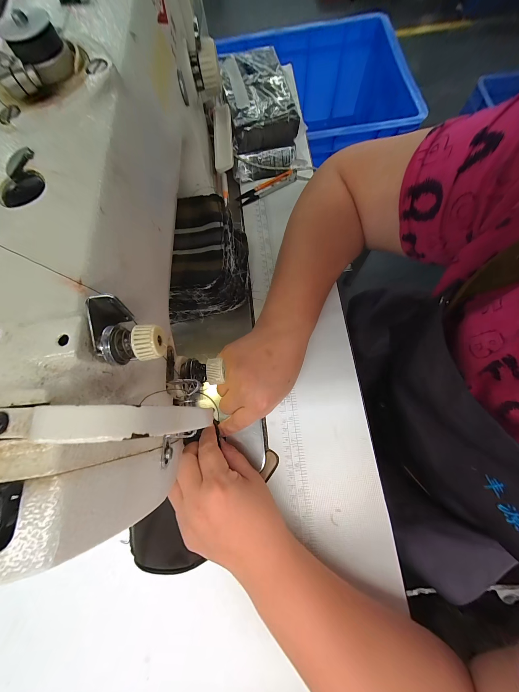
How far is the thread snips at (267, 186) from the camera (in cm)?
36.7
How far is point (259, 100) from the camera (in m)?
0.324
